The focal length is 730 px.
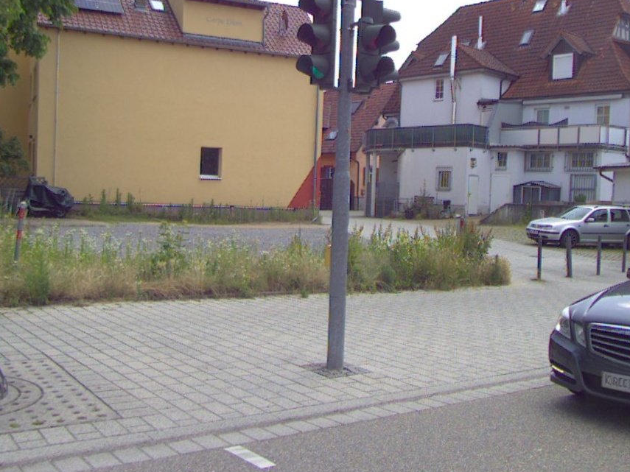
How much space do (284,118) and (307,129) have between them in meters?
1.09

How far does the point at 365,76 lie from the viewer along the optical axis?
21.7 ft

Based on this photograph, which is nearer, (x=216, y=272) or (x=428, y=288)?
(x=216, y=272)

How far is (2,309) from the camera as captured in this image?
28.1ft

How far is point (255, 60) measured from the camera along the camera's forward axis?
29514mm

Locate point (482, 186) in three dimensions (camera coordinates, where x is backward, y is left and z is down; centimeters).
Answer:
(-4072, -916, -262)

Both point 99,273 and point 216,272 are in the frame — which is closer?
point 99,273

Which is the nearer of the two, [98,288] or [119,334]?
[119,334]

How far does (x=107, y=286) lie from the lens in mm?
10273

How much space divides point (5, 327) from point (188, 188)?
21.1 metres

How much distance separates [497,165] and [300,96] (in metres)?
14.7

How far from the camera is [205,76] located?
93.8 feet

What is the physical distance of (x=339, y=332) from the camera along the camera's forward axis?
8213mm

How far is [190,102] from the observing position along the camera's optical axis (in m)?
28.4

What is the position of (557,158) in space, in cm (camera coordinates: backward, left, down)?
(-3922, -1279, -394)

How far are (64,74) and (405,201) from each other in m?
20.1

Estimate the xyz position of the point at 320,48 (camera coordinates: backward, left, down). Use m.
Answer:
(-6.52, -0.04, -1.63)

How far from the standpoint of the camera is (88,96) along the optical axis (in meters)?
26.6

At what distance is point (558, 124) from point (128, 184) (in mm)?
23159

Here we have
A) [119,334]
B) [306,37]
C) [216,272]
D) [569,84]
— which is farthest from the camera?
[569,84]

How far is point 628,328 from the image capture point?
5788 millimetres

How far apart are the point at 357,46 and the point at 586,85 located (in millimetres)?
36487

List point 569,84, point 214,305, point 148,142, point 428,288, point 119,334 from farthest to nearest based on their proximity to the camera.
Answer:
point 569,84 > point 148,142 > point 428,288 > point 214,305 > point 119,334
